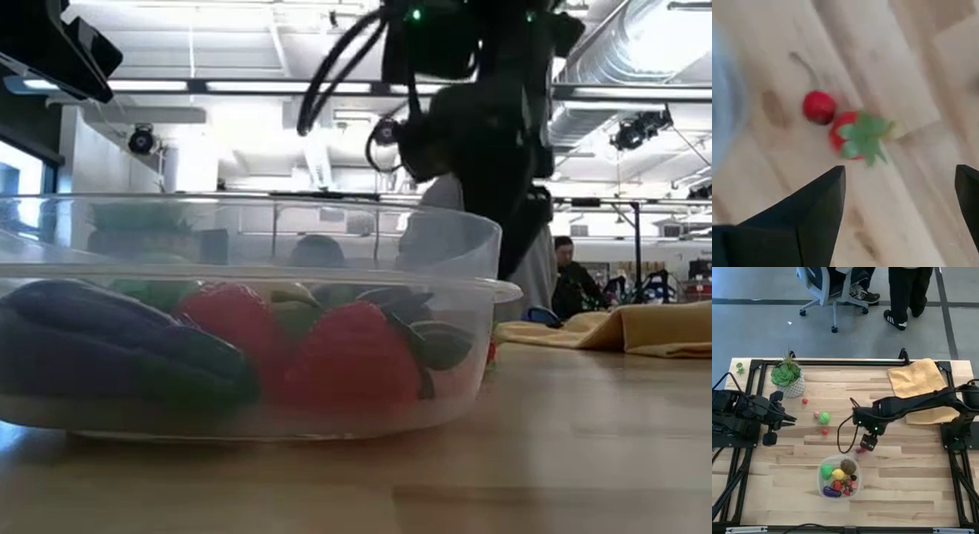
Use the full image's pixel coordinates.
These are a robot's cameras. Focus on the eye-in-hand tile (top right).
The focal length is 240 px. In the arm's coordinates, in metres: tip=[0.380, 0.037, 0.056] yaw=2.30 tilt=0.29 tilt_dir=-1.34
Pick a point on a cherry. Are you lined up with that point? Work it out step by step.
Cherry: pixel (819, 106)
Going straight down, the gripper lands at: (918, 143)
Gap right in the picture ≈ -0.062 m
Gap up in the picture ≈ 0.025 m
Picture right, in the arm's axes = (cos(yaw), sin(yaw)) = (cos(2.30), sin(2.30)) = (-0.666, 0.746)
Picture up, in the arm's axes = (-sin(yaw), cos(yaw)) = (-0.746, -0.666)
Move = gap right × picture right + gap up × picture up = -0.062 × (-0.666, 0.746) + 0.025 × (-0.746, -0.666) = (0.023, -0.063) m
Target = tip + move = (0.380, 0.037) + (0.023, -0.063) = (0.403, -0.026) m
Length of the move = √(0.023² + (-0.063)²) = 0.067 m
Lined up (within 0.02 m)? 0.067 ≥ 0.02, so no
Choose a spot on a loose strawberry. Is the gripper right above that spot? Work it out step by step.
Loose strawberry: pixel (854, 136)
Going straight down, the gripper lands at: (918, 143)
Gap right in the picture ≈ -0.032 m
Gap up in the picture ≈ 0.010 m
Picture right, in the arm's axes = (cos(yaw), sin(yaw)) = (cos(2.30), sin(2.30)) = (-0.666, 0.746)
Picture up, in the arm's axes = (-sin(yaw), cos(yaw)) = (-0.746, -0.666)
Move = gap right × picture right + gap up × picture up = -0.032 × (-0.666, 0.746) + 0.010 × (-0.746, -0.666) = (0.014, -0.031) m
Target = tip + move = (0.380, 0.037) + (0.014, -0.031) = (0.394, 0.006) m
Length of the move = √(0.014² + (-0.031)²) = 0.034 m
Lined up (within 0.02 m)? 0.034 ≥ 0.02, so no
